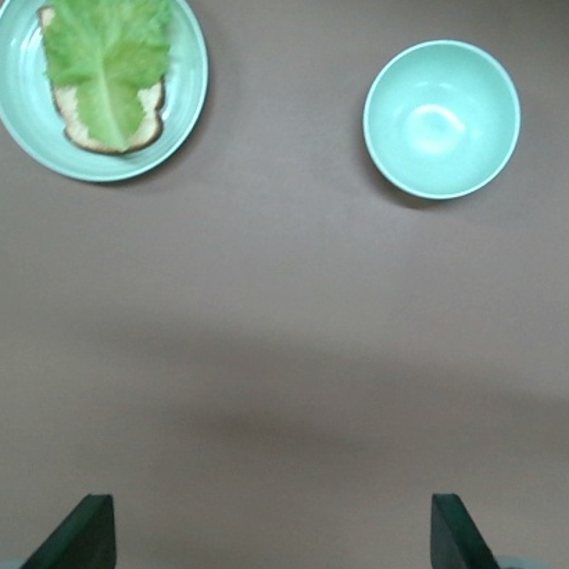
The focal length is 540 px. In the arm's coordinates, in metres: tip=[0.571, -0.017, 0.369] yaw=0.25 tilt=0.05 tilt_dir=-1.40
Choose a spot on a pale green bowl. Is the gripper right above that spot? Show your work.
Pale green bowl: pixel (440, 117)
Spot straight below the gripper: (299, 313)
Error right in the image ~ 0.136 m
Error up in the image ~ 0.183 m
Image right, in the arm's axes = (cos(yaw), sin(yaw)) = (cos(0.25), sin(0.25)) = (0.969, 0.247)
Image up, in the arm's axes = (-sin(yaw), cos(yaw)) = (-0.247, 0.969)
Move = error right * image right + error up * image up = 0.136 * (0.969, 0.247) + 0.183 * (-0.247, 0.969) = (0.087, 0.211) m
Target = tip + move = (0.571, -0.017) + (0.087, 0.211) = (0.658, 0.194) m
Distance to move = sqrt(0.087**2 + 0.211**2) = 0.228 m
Lined up (within 0.02 m)? 0.228 >= 0.02, so no
